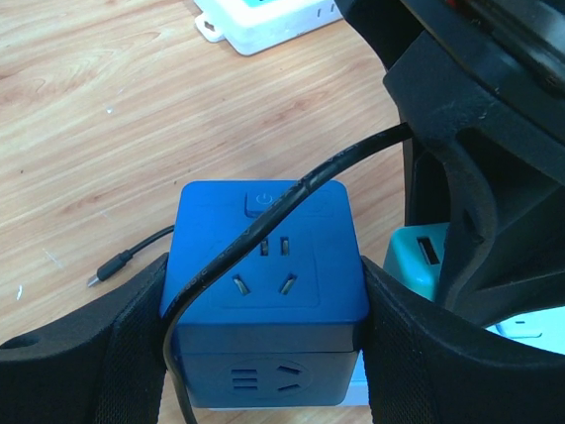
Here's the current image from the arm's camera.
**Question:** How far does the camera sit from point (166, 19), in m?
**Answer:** From where the picture was taken, point (166, 19) is about 0.324 meters away.

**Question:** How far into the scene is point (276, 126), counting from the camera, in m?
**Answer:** In this image, the depth of point (276, 126) is roughly 0.282 meters.

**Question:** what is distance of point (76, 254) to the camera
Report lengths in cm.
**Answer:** The estimated depth of point (76, 254) from the camera is 22.7 centimeters.

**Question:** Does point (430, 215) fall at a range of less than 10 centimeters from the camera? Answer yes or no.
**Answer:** No.

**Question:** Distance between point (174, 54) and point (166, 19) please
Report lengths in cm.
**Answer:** From point (174, 54) to point (166, 19) it is 4.0 centimeters.

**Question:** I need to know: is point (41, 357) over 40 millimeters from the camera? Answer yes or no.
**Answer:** Yes.

